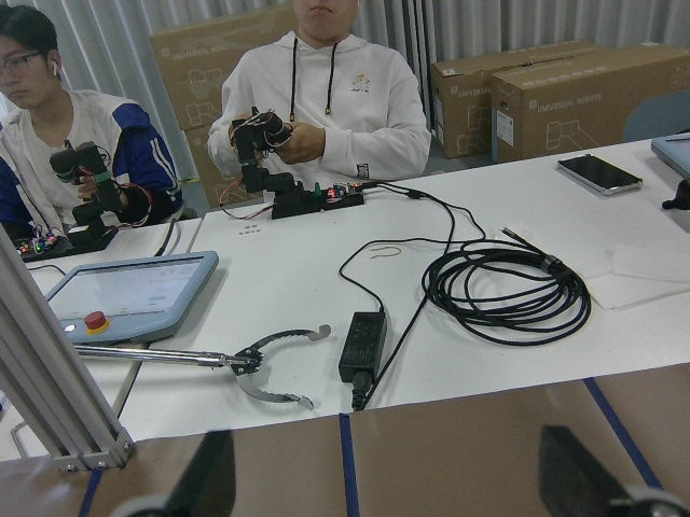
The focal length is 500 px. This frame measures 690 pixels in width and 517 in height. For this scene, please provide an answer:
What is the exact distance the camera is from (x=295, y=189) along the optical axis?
41.18 inches

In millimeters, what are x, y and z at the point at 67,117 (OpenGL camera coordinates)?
(-721, 363, -1289)

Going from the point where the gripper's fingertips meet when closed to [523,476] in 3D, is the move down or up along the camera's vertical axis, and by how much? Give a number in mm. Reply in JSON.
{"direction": "down", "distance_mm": 121}

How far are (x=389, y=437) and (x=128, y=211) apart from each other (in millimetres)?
909

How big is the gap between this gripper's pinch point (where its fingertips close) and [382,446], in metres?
0.315

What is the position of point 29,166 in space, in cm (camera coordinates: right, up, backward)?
(-83.7, 24.3, -131.7)

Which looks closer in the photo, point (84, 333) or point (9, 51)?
point (84, 333)

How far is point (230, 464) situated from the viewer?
0.464 ft

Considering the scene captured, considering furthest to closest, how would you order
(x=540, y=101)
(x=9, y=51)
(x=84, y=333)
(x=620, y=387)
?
(x=540, y=101), (x=9, y=51), (x=84, y=333), (x=620, y=387)

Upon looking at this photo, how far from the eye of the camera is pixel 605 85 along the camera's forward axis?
2416mm

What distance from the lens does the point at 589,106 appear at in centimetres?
245.6

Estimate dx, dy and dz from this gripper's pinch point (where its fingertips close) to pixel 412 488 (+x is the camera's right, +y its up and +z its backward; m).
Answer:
(0.042, -0.134, -0.256)

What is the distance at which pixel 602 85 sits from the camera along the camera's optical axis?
95.06 inches

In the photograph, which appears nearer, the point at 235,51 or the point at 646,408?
the point at 646,408

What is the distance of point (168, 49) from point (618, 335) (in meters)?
2.556

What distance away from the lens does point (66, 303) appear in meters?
0.845

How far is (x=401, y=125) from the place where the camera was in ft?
4.304

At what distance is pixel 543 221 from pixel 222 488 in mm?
838

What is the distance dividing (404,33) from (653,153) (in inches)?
90.04

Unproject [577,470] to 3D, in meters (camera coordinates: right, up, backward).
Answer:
(0.056, -0.051, -0.121)

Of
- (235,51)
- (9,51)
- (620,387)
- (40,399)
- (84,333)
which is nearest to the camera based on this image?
(40,399)

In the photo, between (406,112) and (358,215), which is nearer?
(358,215)

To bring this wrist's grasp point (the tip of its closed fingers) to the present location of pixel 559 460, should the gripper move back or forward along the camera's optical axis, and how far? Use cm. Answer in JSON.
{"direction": "back", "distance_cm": 2.9}

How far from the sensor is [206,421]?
61.2cm

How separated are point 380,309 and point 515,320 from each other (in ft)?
0.607

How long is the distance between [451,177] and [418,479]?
30.35 inches

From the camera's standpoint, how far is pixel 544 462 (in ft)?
0.463
